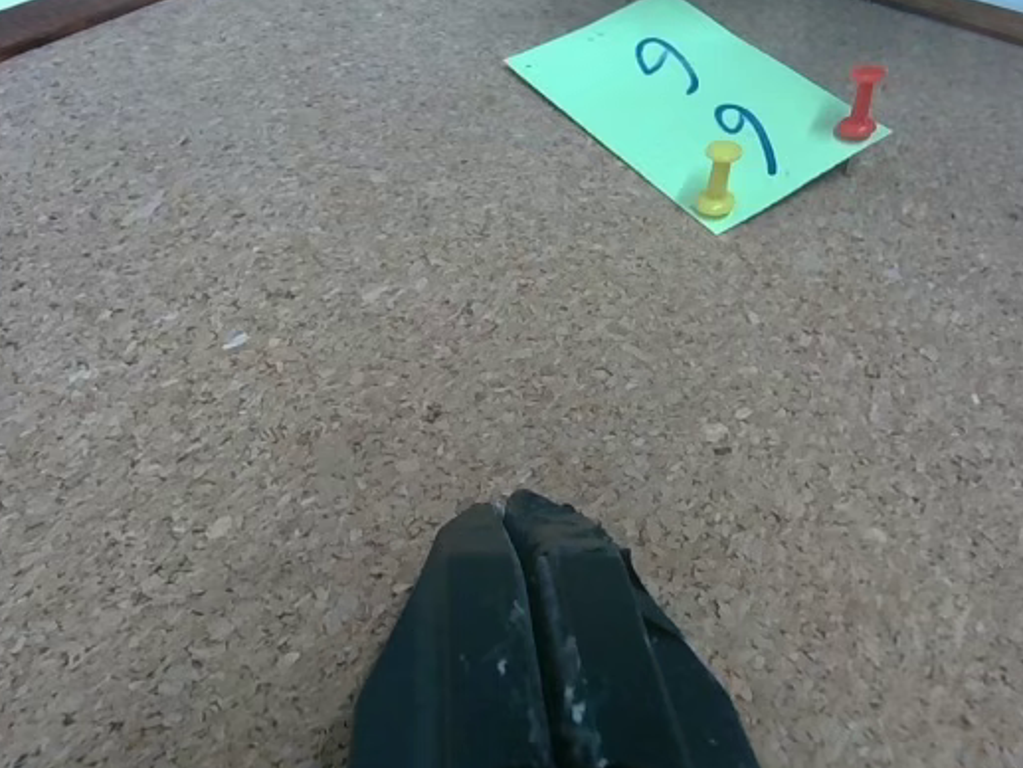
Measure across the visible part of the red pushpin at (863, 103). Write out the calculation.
Physical span ≈ 1.7 cm
Endpoints: (852, 142), (874, 66)
Span in pixels = √((874 − 852)² + (142 − 66)²) = 79 px
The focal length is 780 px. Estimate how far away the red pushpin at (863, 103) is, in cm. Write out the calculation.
Distance from the camera = focal length × physical span / span in pixels = 780 × 1.7 / 79 = 16.8 cm
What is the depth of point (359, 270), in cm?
13.9
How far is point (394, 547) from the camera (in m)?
0.104
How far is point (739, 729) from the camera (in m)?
0.065
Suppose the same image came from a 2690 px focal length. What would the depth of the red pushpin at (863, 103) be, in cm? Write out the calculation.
Distance from the camera = focal length × physical span / span in pixels = 2690 × 1.7 / 79 = 57.9 cm
